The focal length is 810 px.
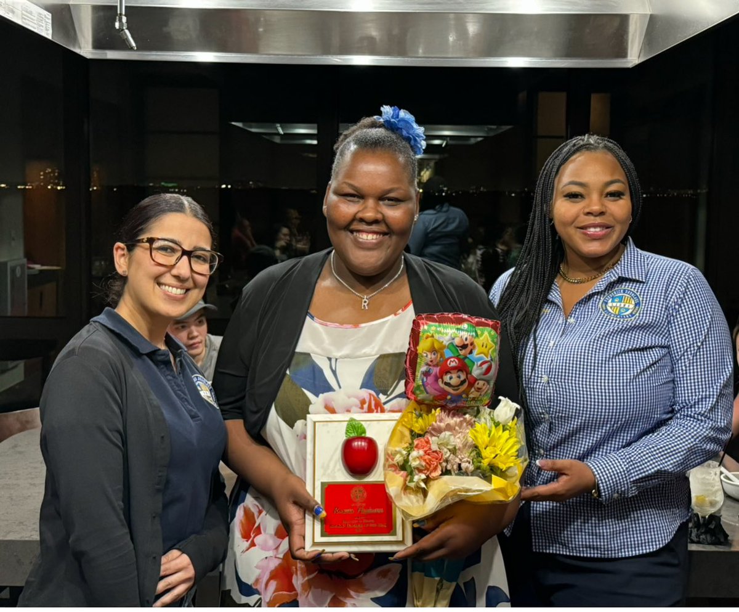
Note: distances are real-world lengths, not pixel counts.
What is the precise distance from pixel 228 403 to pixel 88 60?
424cm

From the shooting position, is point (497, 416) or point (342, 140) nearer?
point (497, 416)

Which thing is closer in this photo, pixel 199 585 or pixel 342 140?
pixel 342 140

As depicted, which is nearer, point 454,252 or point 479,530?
point 479,530

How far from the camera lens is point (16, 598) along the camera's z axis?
2725mm

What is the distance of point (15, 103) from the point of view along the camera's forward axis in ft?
17.7

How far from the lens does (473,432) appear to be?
5.21 ft

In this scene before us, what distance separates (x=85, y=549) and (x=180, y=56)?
1135mm

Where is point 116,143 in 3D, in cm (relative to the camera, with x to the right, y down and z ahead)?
(-173, -111, 552)

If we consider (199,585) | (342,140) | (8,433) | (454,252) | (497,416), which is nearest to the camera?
(497,416)

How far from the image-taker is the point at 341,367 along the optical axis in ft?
6.04

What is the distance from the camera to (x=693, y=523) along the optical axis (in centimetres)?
227

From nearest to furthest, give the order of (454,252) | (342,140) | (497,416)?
(497,416), (342,140), (454,252)

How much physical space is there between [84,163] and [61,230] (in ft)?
1.58

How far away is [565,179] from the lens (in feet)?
6.72

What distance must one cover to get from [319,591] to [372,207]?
0.88m

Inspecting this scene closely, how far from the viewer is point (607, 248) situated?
201cm

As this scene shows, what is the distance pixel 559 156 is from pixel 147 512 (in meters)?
1.32

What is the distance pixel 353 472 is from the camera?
166 centimetres

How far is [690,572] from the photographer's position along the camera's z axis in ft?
7.16

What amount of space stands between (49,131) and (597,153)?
4457mm

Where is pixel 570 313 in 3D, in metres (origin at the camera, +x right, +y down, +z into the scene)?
(0.51, 0.02, 2.05)

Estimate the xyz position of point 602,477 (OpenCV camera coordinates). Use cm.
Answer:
(54, 39, 185)
